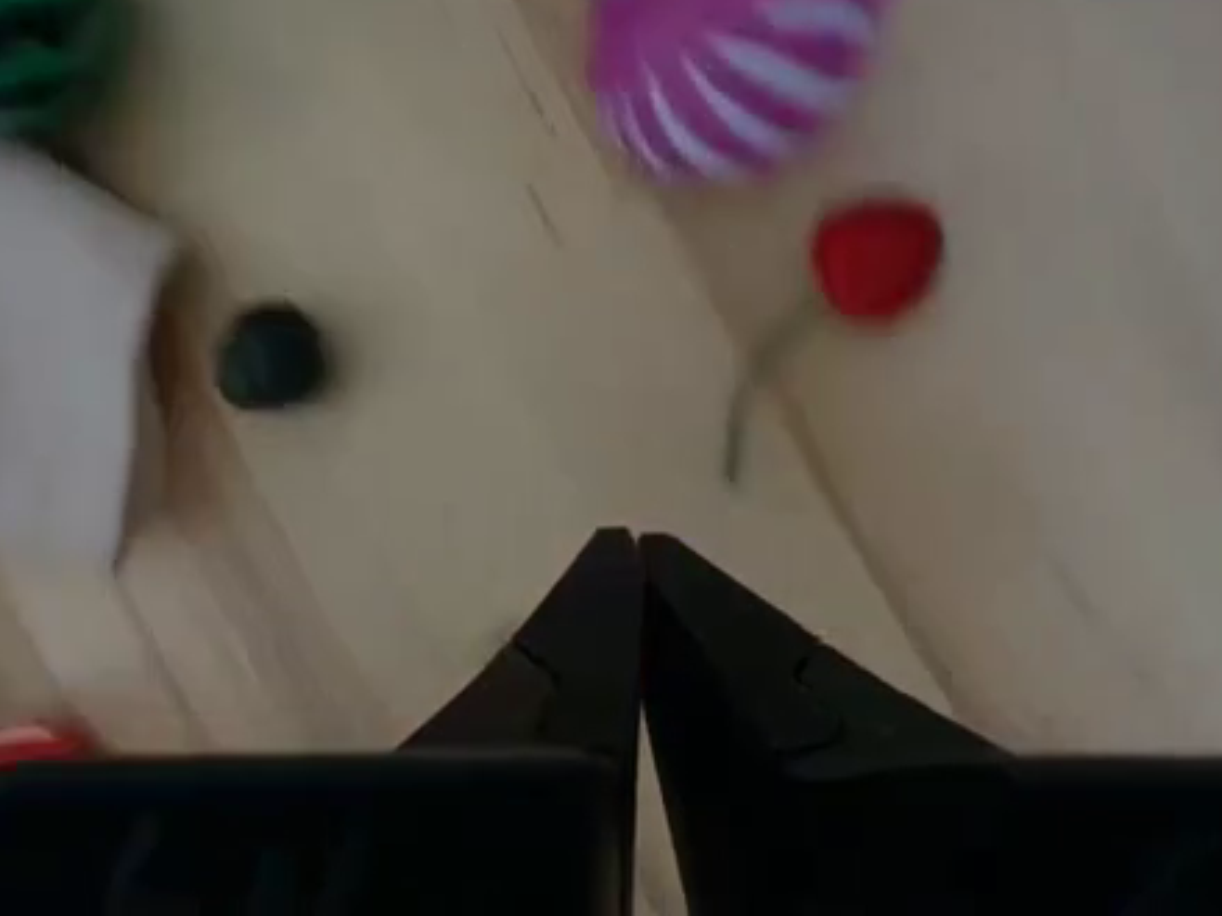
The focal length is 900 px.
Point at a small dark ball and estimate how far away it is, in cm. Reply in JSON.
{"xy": [271, 354], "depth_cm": 19.5}
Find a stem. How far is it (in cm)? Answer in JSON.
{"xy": [741, 416], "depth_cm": 18.8}
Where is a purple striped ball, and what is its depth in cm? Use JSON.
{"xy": [741, 40], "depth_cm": 13.9}
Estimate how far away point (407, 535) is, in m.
0.208
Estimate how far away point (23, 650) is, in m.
0.237
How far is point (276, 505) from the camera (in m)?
0.216
